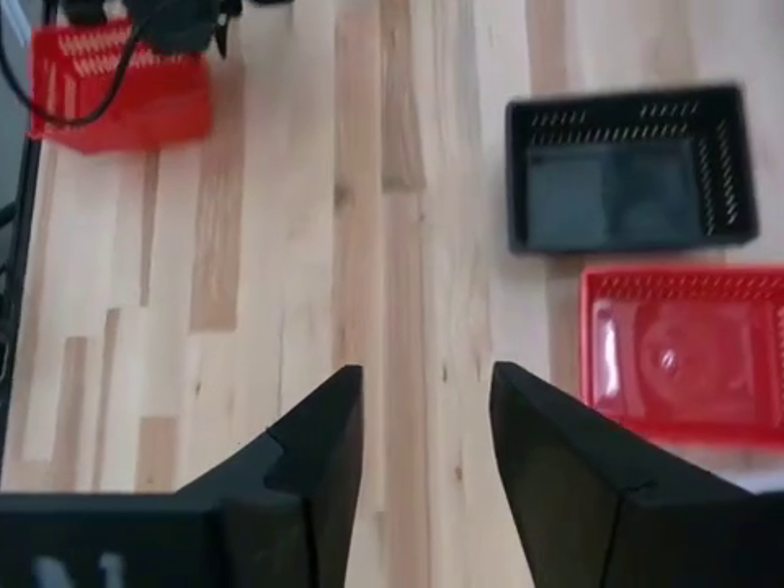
In the wrist camera image, what side-to-side and up-down translation aligns the tool tip with the black basket at (629, 162)? Answer in millimetres. A rough figure will do.
197 mm to the right / 8 mm up
How far must you still advance to be level with the red basket at (717, 361)? Answer in millimetres. A rough figure will do.
252 mm
What is the lateral distance, with direction, from the gripper tips to the red basket at (717, 361)? Answer in millimetres. A rough figure will do.
244 mm to the right
Robot, how far forward along the tool axis is the black basket at (629, 162) from your fingertips? Answer in millimetres. A rough figure will do.
345 mm
